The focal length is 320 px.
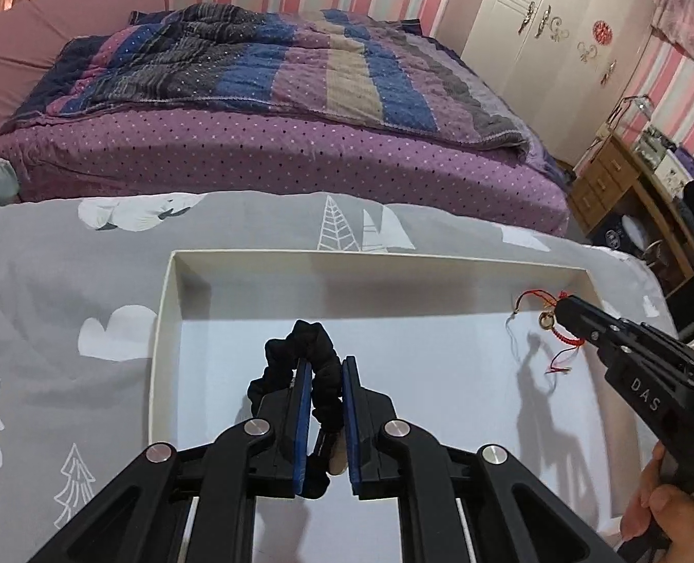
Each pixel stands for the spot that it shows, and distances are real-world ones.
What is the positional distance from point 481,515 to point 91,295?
0.217 metres

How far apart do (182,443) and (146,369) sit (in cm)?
4.5

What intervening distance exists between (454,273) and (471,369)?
6.3cm

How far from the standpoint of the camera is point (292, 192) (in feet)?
2.825

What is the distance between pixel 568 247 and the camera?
11.91 inches

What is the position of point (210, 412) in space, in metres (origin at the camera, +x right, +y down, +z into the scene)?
(-0.067, 0.065, 0.138)

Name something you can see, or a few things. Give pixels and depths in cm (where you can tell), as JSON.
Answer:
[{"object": "white wardrobe", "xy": [556, 30]}, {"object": "striped quilt", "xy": [274, 75], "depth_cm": 81.3}, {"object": "red cord", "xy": [544, 302]}, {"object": "black scrunchie", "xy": [297, 345], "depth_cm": 12.7}, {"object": "shallow white tray", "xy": [163, 332], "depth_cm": 12.8}, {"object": "grey cloth", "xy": [43, 373]}]

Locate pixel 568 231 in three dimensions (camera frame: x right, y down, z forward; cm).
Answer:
(152.7, -35.2, 177.5)

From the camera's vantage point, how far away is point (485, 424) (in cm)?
17.0

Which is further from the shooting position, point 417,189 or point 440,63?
point 440,63

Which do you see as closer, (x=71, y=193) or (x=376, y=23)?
(x=71, y=193)

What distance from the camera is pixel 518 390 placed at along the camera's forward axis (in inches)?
7.40

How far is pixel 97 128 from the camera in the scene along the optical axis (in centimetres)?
63.4

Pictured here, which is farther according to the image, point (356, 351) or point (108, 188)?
point (108, 188)

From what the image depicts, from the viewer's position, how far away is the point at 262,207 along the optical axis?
0.718 ft

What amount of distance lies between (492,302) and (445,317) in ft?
0.144

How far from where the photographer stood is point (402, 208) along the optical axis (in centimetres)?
25.0

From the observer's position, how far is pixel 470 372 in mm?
187
